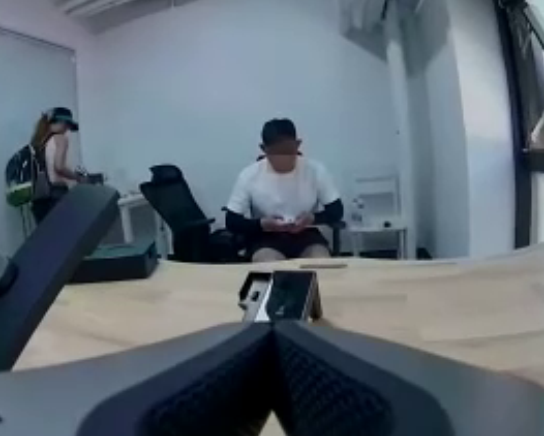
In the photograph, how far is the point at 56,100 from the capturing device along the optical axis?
2588 millimetres

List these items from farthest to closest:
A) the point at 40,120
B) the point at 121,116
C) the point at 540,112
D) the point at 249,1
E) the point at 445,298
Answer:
1. the point at 121,116
2. the point at 249,1
3. the point at 40,120
4. the point at 540,112
5. the point at 445,298

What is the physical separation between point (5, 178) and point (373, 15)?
10.476 ft

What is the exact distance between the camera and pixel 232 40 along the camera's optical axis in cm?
248.5

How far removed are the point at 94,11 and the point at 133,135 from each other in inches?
53.49

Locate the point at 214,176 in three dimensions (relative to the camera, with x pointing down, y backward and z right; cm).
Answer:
(-36.7, -278.0, -52.4)

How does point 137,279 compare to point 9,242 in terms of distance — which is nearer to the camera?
point 137,279

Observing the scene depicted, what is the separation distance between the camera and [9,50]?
1993mm

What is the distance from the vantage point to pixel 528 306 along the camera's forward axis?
0.43 m

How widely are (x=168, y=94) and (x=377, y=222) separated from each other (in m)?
2.17

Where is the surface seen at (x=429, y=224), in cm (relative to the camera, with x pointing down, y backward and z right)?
(6.8, -224.6, 119.0)

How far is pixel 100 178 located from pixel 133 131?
2.008ft

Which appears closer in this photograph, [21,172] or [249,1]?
[21,172]

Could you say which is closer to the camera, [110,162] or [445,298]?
[445,298]

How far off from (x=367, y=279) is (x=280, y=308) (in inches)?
11.19

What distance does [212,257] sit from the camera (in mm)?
2185

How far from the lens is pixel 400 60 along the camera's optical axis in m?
1.81

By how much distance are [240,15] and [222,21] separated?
0.18 m

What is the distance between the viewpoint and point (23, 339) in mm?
153

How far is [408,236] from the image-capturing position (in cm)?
208.5

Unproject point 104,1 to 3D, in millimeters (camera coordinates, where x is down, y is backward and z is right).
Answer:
(-2022, -2346, -1623)

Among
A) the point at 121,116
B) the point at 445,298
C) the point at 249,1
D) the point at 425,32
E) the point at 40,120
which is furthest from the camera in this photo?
the point at 121,116

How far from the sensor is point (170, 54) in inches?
104.06
